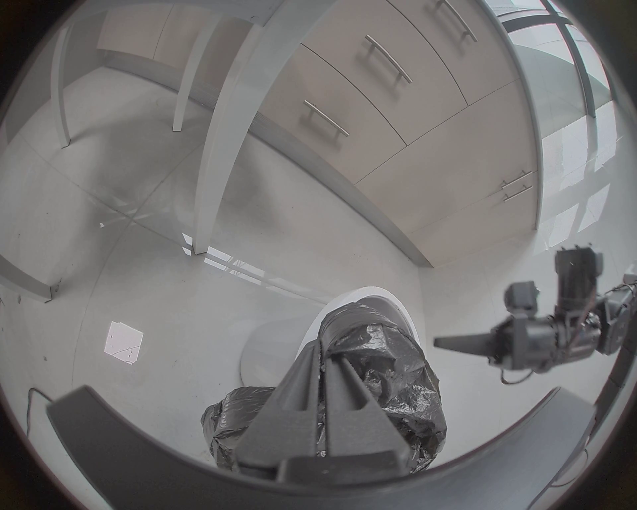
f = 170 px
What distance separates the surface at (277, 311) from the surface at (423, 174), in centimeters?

61.3 centimeters.

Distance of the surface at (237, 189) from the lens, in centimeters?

40.3 centimeters.

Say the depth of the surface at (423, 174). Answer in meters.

0.495 meters.

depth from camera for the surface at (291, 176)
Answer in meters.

0.559 meters.

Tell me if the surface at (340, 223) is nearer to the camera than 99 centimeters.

Yes.

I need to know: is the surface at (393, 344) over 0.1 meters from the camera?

No.

